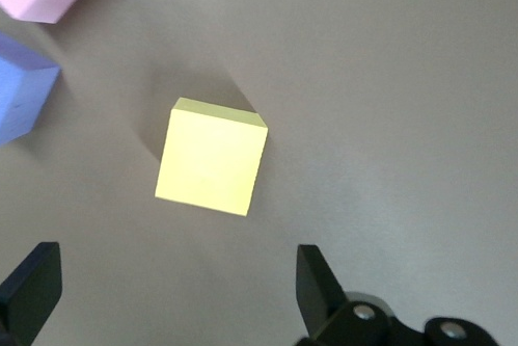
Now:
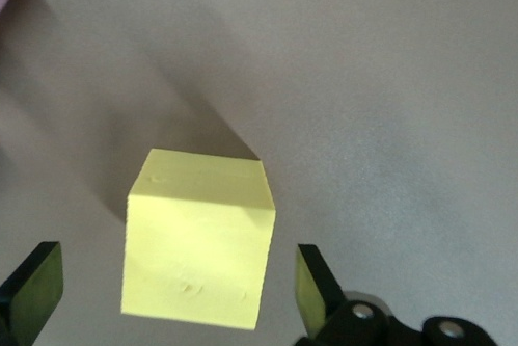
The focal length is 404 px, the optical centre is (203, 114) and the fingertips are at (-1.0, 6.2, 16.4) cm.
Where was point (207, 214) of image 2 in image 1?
[222, 127]
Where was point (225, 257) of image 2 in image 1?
[231, 159]
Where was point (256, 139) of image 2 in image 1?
[255, 97]
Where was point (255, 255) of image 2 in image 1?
[251, 160]
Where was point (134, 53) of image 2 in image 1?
[176, 27]
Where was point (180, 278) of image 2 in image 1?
[198, 173]
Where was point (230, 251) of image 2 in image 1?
[235, 156]
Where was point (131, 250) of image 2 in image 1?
[168, 149]
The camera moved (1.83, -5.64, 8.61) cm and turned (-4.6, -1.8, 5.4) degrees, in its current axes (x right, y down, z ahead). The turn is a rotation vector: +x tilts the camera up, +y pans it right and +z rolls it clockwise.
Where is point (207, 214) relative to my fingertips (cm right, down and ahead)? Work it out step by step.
In image 1: (222, 127)
Lens distortion: small
With the camera's turn undone = (222, 127) rotated by (4.6, 1.8, -5.4) degrees = (234, 92)
Parallax in y = 92 − 214 = -122 px
Pixels from centre = 92 − 114 = -22 px
Depth = (focal length × move down − pixels from centre × move ahead) ÷ parallax = (404 × (-5.64) − (-22) × 8.61) ÷ (-122) = (-2278.56 − (-189.42)) ÷ (-122) = -2089.14 ÷ (-122) = 17.1 cm
Right of the camera = (x − centre x) × depth ÷ focal length = (207 − 203) × 17.1 ÷ 404 = 0.2 cm
Down from the camera = (y − centre y) × depth ÷ focal length = (214 − 114) × 17.1 ÷ 404 = 4.2 cm
From the fingertips = (right, down, depth) − fingertips = (0.2, 4.2, 17.1) − (-1.0, 6.2, 16.4) = (1.2, -2.0, 0.7) cm
Would the fingertips close on that exact spot? no
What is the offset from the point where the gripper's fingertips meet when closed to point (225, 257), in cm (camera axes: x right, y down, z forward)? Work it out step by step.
In image 1: (231, 159)
Lens distortion: small
With the camera's turn undone = (231, 159) rotated by (4.6, 1.8, -5.4) degrees = (246, 123)
Parallax in y = 123 − 257 = -134 px
Pixels from centre = 123 − 114 = 9 px
Depth = (focal length × move down − pixels from centre × move ahead) ÷ parallax = (404 × (-5.64) − 9 × 8.61) ÷ (-134) = (-2278.56 − 77.49) ÷ (-134) = -2356.05 ÷ (-134) = 17.6 cm
Right of the camera = (x − centre x) × depth ÷ focal length = (225 − 203) × 17.6 ÷ 404 = 1.0 cm
Down from the camera = (y − centre y) × depth ÷ focal length = (257 − 114) × 17.6 ÷ 404 = 6.2 cm
From the fingertips = (right, down, depth) − fingertips = (1.0, 6.2, 17.6) − (-1.0, 6.2, 16.4) = (2.0, 0.0, 1.2) cm
Would the fingertips close on that exact spot? maybe
